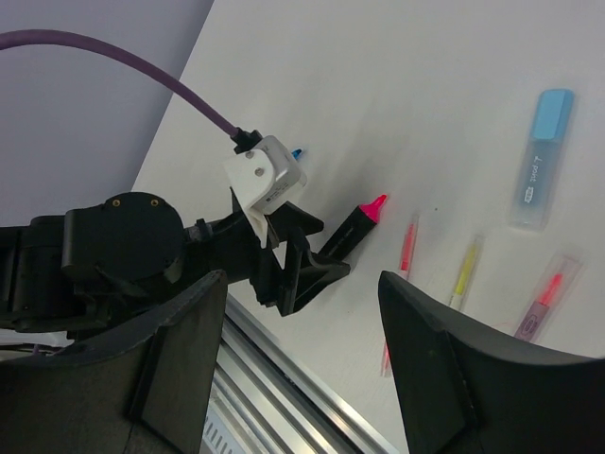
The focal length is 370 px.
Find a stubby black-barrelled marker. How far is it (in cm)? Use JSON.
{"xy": [364, 218], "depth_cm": 37.6}
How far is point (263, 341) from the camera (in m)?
0.446
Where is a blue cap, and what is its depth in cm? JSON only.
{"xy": [555, 103], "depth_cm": 29.2}
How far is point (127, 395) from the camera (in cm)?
6.7
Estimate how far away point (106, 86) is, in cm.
63.1
